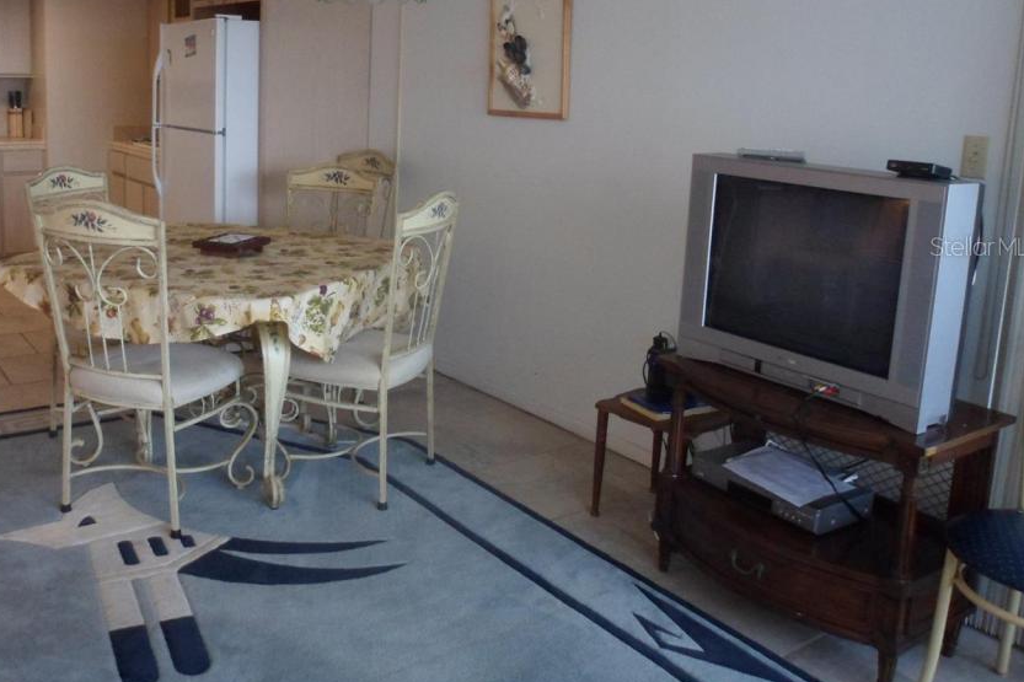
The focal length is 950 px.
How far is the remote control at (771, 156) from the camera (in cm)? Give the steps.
Edges: (737, 153), (805, 158)
True span across the view ~ 18.8 cm
Span in pixels = sqrt((805 - 737)**2 + (158 - 153)**2) = 68 px
Depth = focal length * true span / span in pixels = 950 * 18.8 / 68 = 262.6 cm
